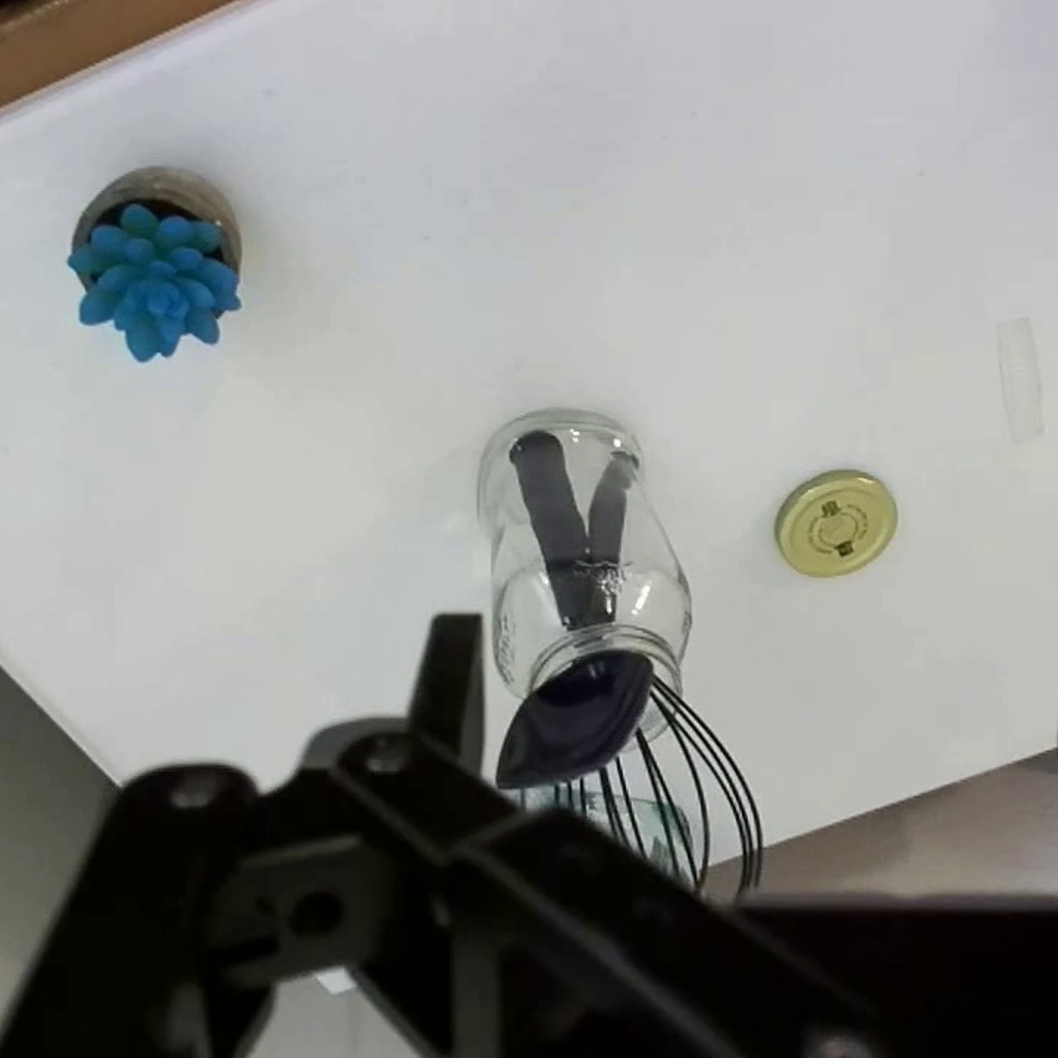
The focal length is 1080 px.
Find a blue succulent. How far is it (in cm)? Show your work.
Location: (163, 288)
Edge pixels: (131, 205), (174, 349)
Apparent span = √((174 − 131)² + (349 − 205)²) = 150 px
True span ≈ 5.3 cm
Depth = focal length × true span / apparent span = 1080 × 5.3 / 150 = 38.2 cm
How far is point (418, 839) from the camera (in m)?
0.10
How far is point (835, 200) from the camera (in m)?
0.48
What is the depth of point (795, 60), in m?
0.45
